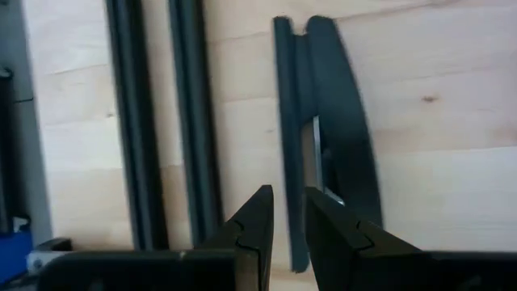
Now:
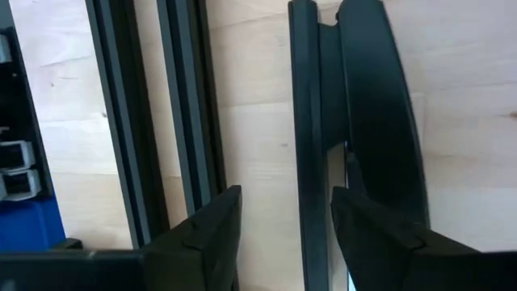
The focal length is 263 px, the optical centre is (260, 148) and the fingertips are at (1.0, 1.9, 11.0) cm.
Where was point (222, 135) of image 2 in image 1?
[217, 126]
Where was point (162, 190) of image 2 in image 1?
[160, 180]
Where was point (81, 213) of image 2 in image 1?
[76, 211]
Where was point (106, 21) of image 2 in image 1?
[124, 34]
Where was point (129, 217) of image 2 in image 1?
[131, 210]
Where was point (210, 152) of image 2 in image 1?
[208, 139]
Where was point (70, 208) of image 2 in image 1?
[65, 206]
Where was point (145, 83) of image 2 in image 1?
[152, 86]
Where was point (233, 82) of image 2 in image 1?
[226, 83]
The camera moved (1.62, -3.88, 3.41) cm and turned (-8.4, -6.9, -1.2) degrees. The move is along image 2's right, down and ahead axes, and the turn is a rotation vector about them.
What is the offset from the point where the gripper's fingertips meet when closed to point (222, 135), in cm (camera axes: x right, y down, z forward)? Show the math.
Match in image 1: (217, 126)
Lens distortion: small
With the camera's turn undone = (217, 126) rotated by (8.4, 6.9, 1.2) degrees = (249, 86)
Disparity in y = 86 - 135 = -49 px
Pixels from centre = 86 - 148 = -62 px
Depth = (focal length * move down - pixels from centre * move ahead) / disparity = (263 * (-3.88) - (-62) * 3.41) / (-49) = (-1020.44 - (-211.42)) / (-49) = -809.02 / (-49) = 16.5 cm
Right of the camera = (x - centre x) * depth / focal length = (222 - 260) * 16.5 / 263 = -2.4 cm
Down from the camera = (y - centre y) * depth / focal length = (135 - 148) * 16.5 / 263 = -0.8 cm
From the fingertips = (right, down, depth) - fingertips = (-2.4, -0.8, 16.5) - (1.0, 1.9, 11.0) = (-3.4, -2.7, 5.5) cm
Between the fingers? no
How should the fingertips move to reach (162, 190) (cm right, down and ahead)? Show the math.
Match in image 1: (160, 180)
Lens distortion: small
With the camera's turn undone = (160, 180) rotated by (8.4, 6.9, 1.2) degrees = (195, 139)
Disparity in y = 139 - 190 = -51 px
Pixels from centre = 139 - 148 = -9 px
Depth = (focal length * move down - pixels from centre * move ahead) / disparity = (263 * (-3.88) - (-9) * 3.41) / (-51) = (-1020.44 - (-30.69)) / (-51) = -989.75 / (-51) = 19.4 cm
Right of the camera = (x - centre x) * depth / focal length = (162 - 260) * 19.4 / 263 = -7.2 cm
Down from the camera = (y - centre y) * depth / focal length = (190 - 148) * 19.4 / 263 = 3.1 cm
From the fingertips = (right, down, depth) - fingertips = (-7.2, 3.1, 19.4) - (1.0, 1.9, 11.0) = (-8.2, 1.2, 8.4) cm
Between the fingers? no
